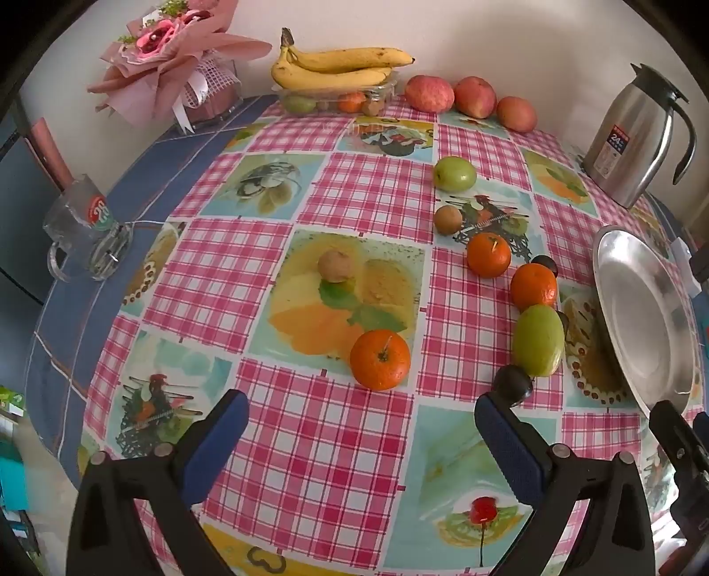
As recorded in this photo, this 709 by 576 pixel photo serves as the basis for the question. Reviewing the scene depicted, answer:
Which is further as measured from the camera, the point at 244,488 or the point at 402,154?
the point at 402,154

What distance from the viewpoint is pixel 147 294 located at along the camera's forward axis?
0.21 m

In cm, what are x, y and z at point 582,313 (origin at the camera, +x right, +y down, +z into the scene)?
(21.1, 0.1, 19.4)

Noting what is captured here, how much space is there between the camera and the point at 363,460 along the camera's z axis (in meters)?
0.15

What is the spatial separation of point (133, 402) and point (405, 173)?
0.35m

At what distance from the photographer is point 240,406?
9.3cm

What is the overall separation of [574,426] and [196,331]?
0.32 meters

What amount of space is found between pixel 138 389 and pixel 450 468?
0.25m

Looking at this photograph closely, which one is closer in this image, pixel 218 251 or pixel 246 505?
pixel 246 505

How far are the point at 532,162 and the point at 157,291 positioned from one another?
1.607 feet

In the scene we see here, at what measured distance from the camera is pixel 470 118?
347mm

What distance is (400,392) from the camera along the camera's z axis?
0.565 ft

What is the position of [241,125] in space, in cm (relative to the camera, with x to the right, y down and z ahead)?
(-20.1, -31.8, 35.0)

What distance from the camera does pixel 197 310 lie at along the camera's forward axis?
201mm

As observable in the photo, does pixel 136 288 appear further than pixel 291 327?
Yes

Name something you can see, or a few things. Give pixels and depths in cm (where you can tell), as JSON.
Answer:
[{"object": "clear tray", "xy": [381, 91]}, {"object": "orange", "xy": [380, 360], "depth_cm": 15.5}]

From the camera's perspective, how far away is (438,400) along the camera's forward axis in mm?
169

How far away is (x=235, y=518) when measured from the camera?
5.12 inches
